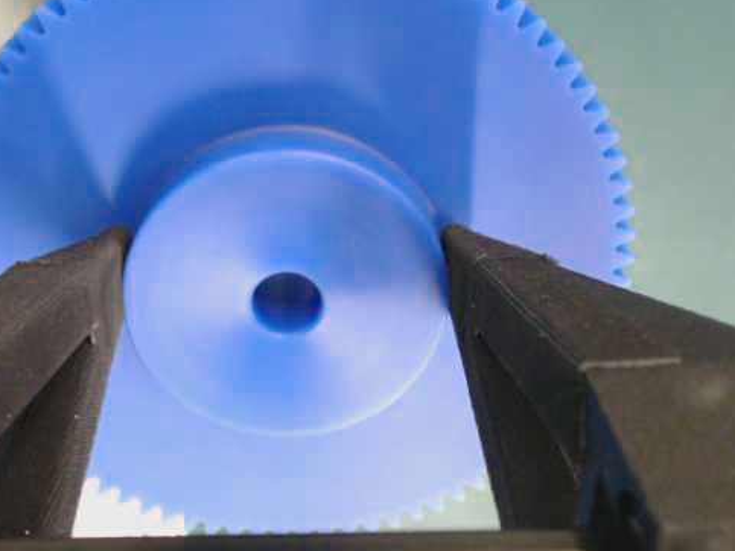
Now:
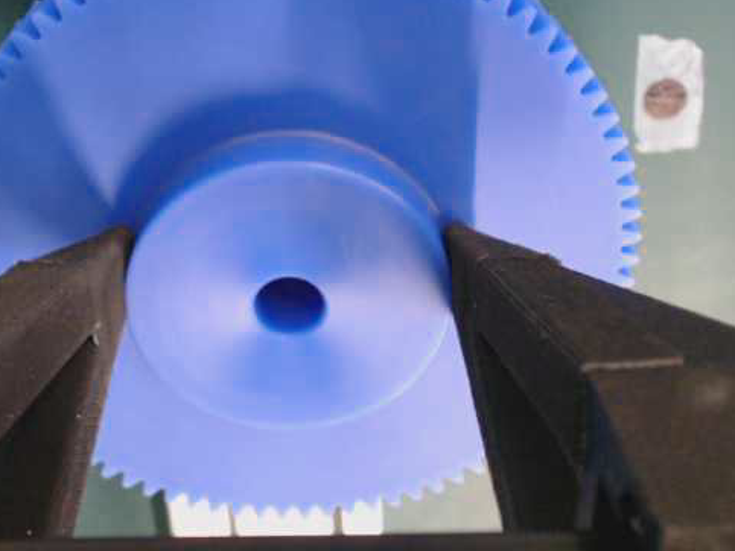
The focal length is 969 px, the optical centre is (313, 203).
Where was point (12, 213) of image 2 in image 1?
moved
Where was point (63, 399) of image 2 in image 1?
on the gripper
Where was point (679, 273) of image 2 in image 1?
hidden
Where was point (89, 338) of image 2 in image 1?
on the gripper
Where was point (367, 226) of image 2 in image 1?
moved
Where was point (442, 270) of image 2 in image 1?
moved
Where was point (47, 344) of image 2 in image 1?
on the gripper
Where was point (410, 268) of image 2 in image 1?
moved
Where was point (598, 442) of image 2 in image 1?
on the gripper
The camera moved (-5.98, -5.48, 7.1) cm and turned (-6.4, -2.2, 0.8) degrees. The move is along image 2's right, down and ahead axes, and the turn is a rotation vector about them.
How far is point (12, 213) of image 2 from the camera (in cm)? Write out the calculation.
Match in image 1: it moved, so can't triangulate
Depth ≈ 16.6 cm
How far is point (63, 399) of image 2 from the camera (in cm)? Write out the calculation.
Match in image 1: it moves with the camera, so can't triangulate
Depth ≈ 13.7 cm
